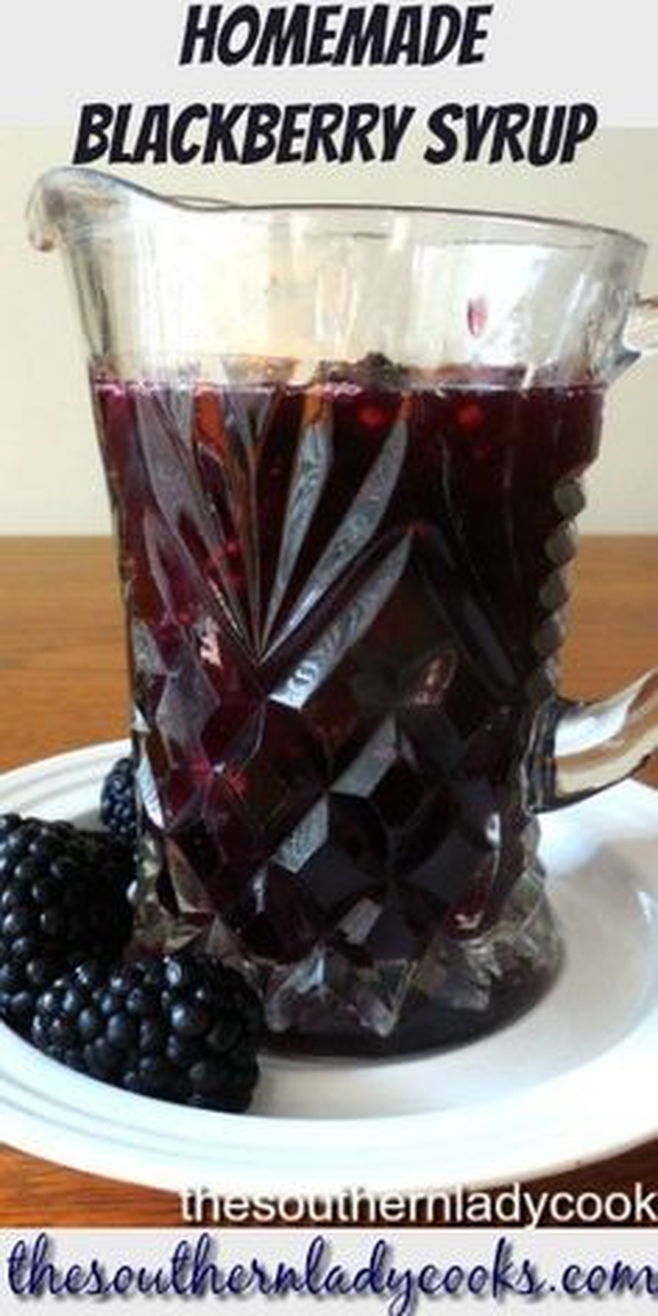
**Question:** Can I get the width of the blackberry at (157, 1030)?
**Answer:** 1.8cm

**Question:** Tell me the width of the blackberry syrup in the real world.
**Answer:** 5.8cm

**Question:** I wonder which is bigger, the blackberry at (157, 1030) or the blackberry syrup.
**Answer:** the blackberry syrup

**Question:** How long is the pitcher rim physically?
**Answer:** 8.2cm

